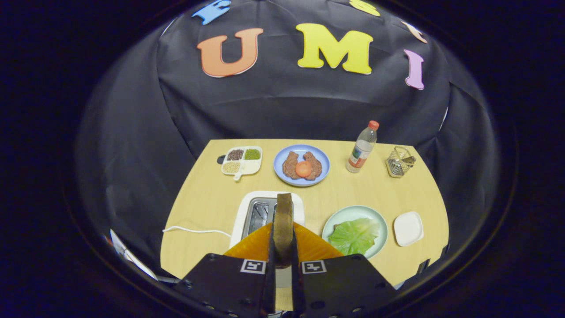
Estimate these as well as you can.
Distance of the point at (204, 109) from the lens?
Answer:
roughly 23.9 inches
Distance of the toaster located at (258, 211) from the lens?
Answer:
roughly 10.3 inches
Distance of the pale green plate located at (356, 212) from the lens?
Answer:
roughly 14.5 inches
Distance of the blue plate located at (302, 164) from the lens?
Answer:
roughly 19.8 inches
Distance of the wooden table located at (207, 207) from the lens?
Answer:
roughly 15.3 inches
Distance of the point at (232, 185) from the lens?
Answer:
roughly 18.5 inches
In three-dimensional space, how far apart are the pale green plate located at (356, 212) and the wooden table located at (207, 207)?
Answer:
roughly 18.6 inches
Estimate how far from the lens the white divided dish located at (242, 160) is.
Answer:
roughly 21.0 inches
